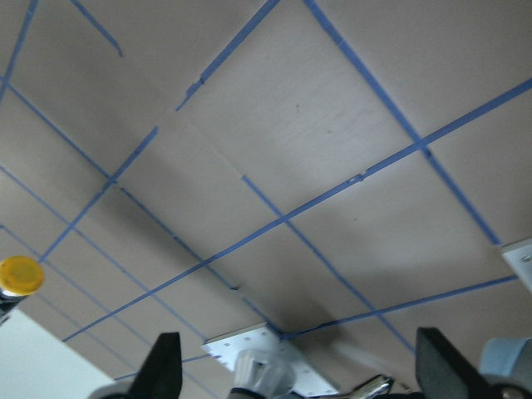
For alignment with the round yellow cap, the direction of travel is left.
The forward offset of the round yellow cap from the gripper's fingertips along the gripper's axis is 23.0 cm.
